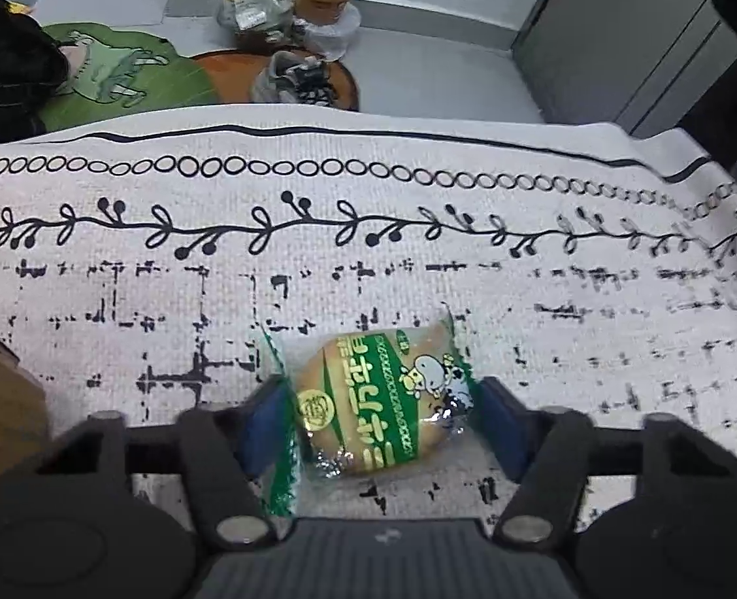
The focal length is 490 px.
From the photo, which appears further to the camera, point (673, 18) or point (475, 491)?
point (673, 18)

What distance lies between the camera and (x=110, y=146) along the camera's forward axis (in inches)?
7.74

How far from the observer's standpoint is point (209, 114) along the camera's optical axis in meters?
0.225

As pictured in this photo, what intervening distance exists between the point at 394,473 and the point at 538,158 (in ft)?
0.585

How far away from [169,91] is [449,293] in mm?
838

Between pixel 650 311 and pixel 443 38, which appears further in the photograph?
pixel 443 38

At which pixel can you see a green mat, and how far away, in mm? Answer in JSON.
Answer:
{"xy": [123, 77], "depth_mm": 802}

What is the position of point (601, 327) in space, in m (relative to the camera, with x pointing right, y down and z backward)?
(0.102, 0.014, -0.197)

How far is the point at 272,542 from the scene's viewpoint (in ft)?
0.200

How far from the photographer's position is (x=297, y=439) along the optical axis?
147 millimetres

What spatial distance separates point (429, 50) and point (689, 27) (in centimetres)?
63.9

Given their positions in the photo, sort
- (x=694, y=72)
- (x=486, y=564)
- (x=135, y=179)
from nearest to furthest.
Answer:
(x=486, y=564) < (x=135, y=179) < (x=694, y=72)

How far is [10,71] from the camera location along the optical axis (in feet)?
1.957

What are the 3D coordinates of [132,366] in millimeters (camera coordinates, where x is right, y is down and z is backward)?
(-83, 24, -155)

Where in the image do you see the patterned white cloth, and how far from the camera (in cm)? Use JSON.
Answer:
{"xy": [391, 254], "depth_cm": 18.9}

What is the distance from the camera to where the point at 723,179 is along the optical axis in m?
0.248

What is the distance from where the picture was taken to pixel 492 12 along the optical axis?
3.522ft

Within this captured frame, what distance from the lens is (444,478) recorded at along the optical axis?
0.156 metres

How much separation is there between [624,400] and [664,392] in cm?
2.7
